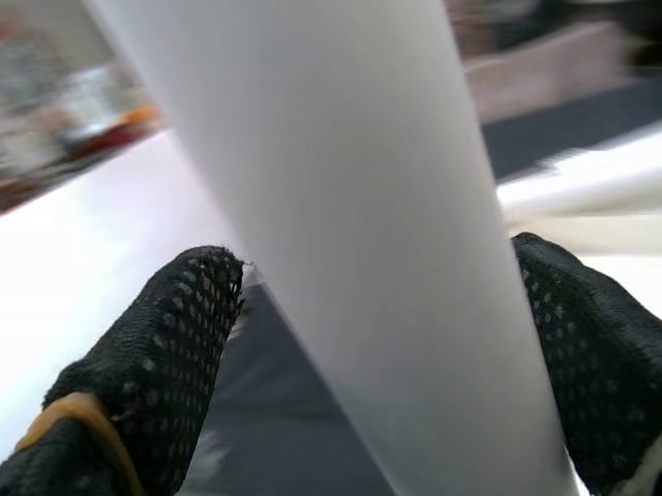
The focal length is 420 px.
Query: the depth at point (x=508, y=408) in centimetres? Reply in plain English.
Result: I'd estimate 6.1 centimeters.
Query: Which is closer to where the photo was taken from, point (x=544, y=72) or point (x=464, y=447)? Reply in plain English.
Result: Point (x=464, y=447) is nearer the lens.
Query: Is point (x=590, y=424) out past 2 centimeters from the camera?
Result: Yes.
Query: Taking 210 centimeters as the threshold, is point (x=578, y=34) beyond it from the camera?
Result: No.
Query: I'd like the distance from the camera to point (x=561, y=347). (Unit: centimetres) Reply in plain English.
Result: I'd say 6.6 centimeters.
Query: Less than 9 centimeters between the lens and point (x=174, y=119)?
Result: Yes.
